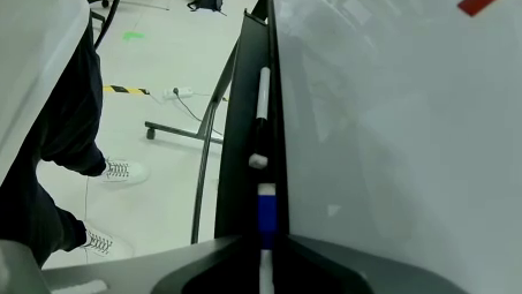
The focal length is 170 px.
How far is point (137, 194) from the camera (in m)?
0.76
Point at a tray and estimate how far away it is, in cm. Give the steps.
Pixel: (239, 153)
Edge pixels: (224, 124), (254, 127)
Size in the image = √((254 − 224)² + (127 − 124)²) = 30 px
Real size ≈ 2.5 cm
Distance from the camera = focal length × real size / size in the image = 170 × 2.5 / 30 = 14.2 cm
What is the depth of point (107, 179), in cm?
63.5
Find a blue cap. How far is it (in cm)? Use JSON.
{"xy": [267, 210], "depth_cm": 12.0}
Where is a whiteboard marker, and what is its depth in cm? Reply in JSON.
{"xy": [265, 280], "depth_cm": 10.5}
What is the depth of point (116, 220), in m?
0.68
